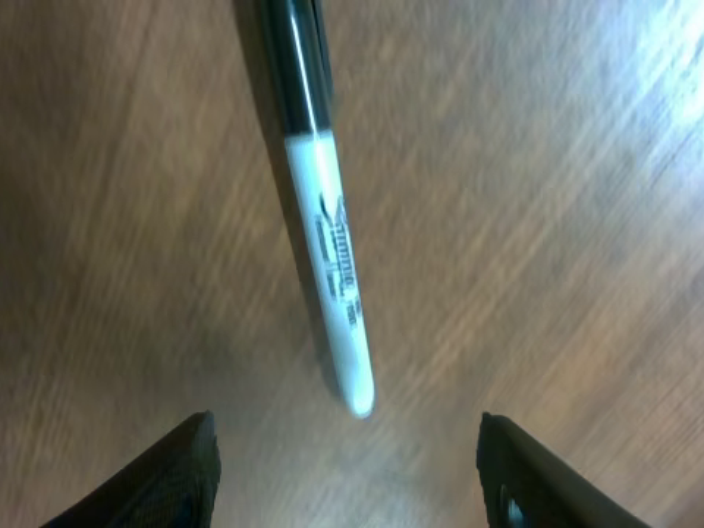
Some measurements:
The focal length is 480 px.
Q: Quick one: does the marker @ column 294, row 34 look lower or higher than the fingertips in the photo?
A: higher
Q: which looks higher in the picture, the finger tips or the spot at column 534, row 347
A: the spot at column 534, row 347
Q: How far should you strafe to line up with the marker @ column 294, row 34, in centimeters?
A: left: 1.3
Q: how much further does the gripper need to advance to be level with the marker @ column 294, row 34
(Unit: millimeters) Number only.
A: 49
